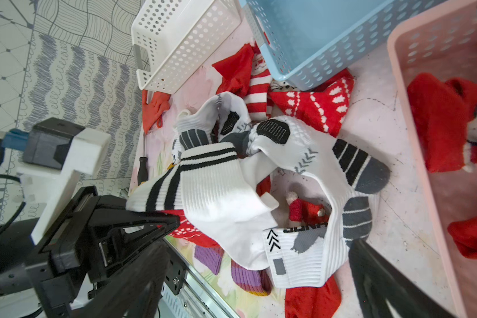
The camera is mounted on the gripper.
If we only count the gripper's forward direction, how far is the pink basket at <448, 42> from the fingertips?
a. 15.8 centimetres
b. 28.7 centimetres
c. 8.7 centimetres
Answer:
a.
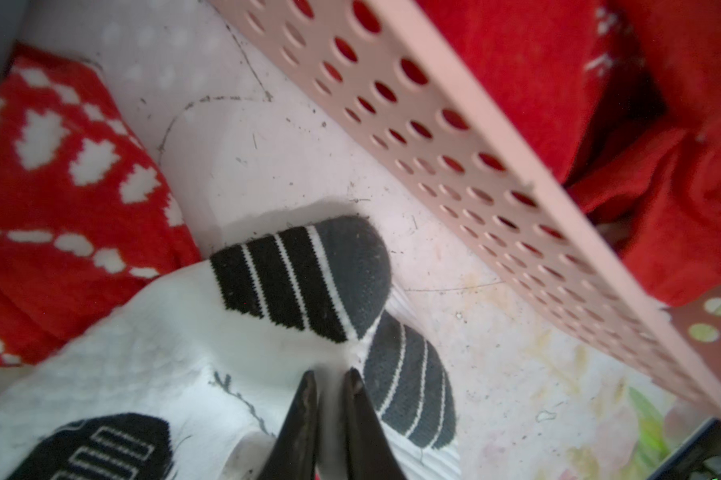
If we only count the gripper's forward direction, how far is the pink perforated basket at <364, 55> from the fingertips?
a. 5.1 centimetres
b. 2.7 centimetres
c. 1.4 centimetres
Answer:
c.
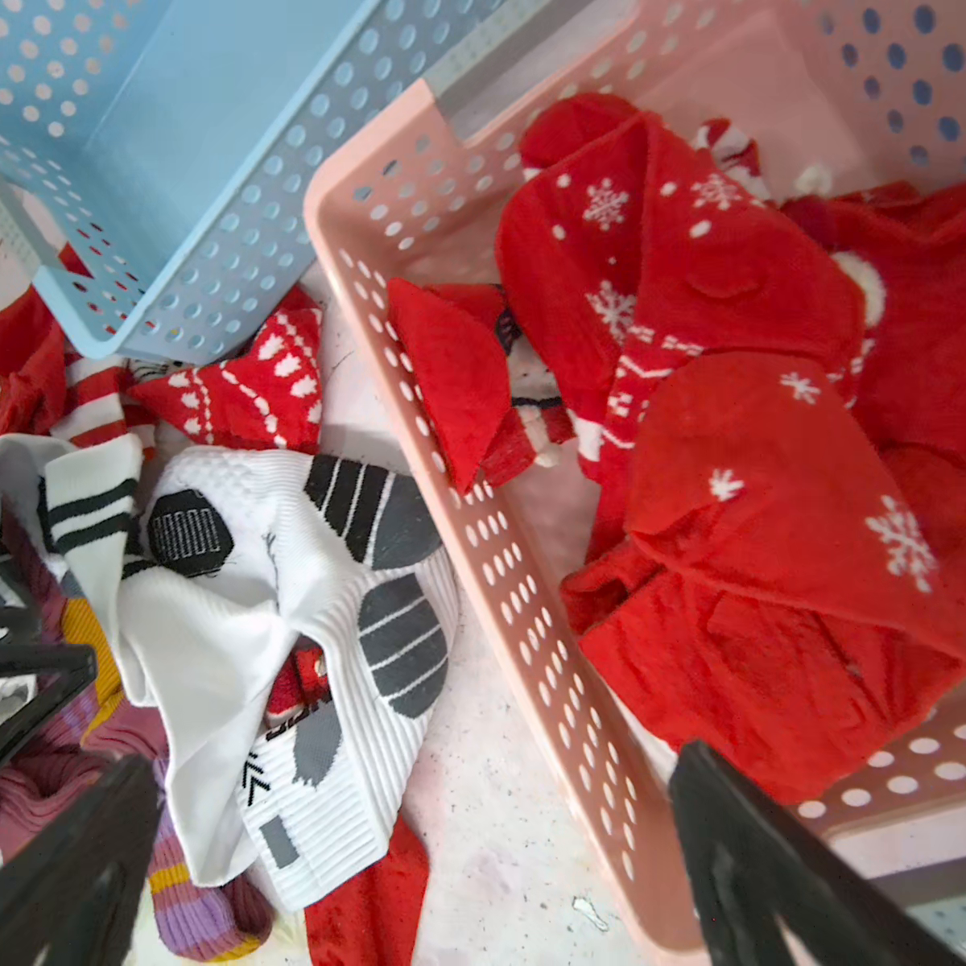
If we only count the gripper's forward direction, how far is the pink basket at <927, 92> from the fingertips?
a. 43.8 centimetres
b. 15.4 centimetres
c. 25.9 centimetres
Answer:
b.
